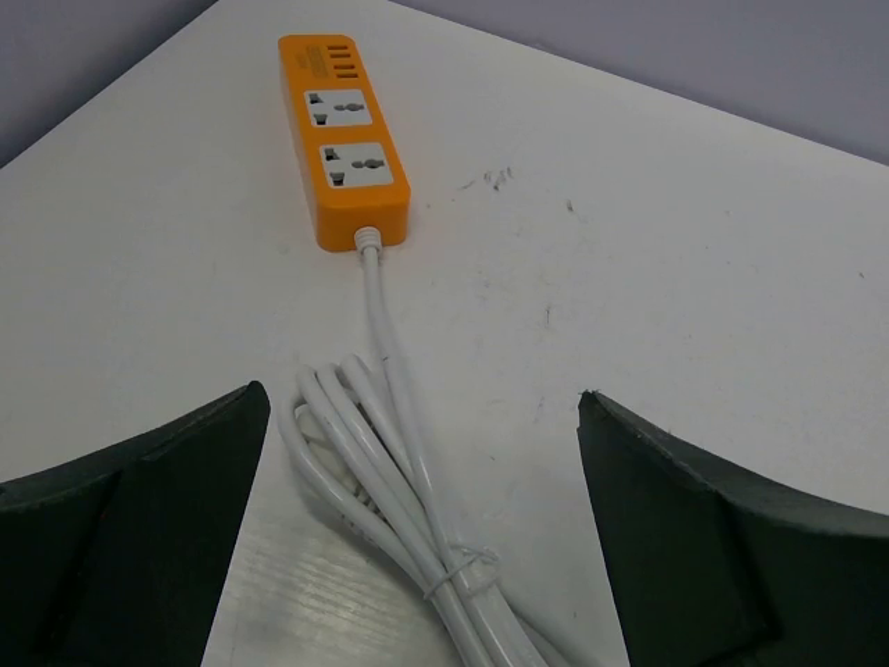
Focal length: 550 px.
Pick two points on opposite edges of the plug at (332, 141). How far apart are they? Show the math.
Real span ≈ 5.2 cm
Opposite edges: (295, 150), (386, 129)
Span in the image = √((386 - 295)² + (150 - 129)²) = 93 px
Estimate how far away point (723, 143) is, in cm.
40.9
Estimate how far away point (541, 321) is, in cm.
28.6
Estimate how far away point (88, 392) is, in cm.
22.6
